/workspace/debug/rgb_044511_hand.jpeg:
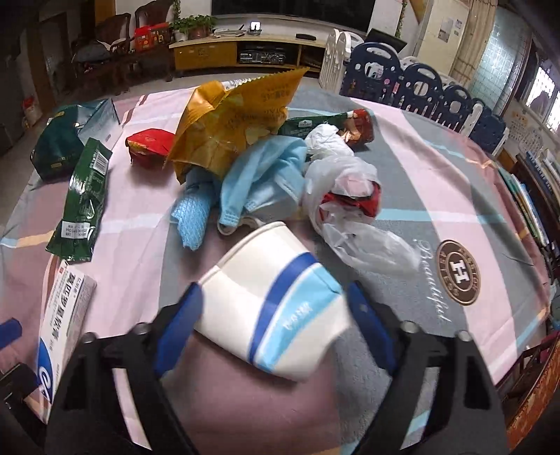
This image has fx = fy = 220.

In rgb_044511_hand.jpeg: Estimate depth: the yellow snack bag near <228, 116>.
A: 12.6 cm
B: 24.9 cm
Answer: A
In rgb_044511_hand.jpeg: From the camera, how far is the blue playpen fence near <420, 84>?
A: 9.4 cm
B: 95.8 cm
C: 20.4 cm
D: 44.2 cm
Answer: B
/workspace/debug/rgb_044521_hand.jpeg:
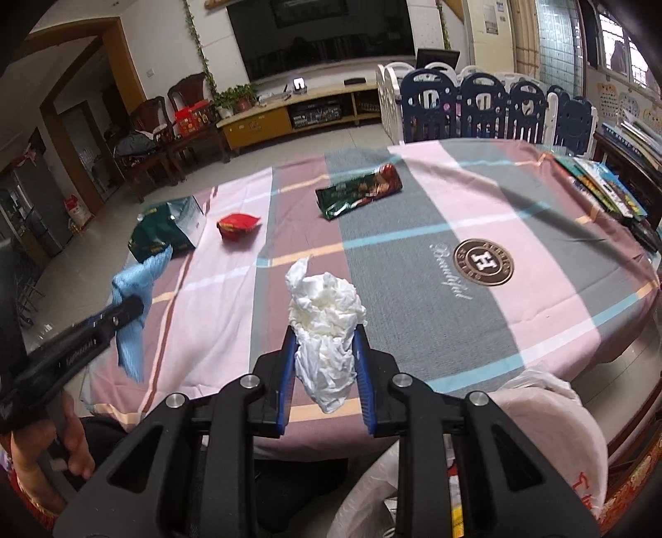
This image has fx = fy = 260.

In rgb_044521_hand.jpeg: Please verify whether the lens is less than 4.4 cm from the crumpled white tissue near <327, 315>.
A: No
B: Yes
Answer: A
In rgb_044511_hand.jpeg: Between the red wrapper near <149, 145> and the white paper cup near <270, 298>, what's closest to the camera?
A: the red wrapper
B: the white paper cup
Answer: B
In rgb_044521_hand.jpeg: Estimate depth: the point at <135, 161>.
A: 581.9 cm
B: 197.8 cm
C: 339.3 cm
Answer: B
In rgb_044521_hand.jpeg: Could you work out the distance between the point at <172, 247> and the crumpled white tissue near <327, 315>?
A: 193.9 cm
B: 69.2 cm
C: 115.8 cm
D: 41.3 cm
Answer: D
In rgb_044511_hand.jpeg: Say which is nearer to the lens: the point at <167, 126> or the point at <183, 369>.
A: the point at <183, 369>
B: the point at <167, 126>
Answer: A
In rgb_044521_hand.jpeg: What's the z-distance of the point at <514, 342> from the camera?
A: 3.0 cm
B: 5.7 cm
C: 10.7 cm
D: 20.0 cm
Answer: D
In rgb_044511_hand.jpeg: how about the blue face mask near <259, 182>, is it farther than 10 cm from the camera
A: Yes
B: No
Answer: A
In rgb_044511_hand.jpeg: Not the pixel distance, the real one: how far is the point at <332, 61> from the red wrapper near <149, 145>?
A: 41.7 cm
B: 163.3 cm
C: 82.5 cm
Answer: B
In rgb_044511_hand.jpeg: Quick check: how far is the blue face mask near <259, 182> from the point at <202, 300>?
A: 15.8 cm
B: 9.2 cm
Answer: B
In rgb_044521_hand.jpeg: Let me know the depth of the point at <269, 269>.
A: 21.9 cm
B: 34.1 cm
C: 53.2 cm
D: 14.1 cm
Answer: B
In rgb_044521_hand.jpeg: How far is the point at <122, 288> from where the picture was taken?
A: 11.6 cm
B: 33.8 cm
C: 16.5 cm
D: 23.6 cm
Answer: C
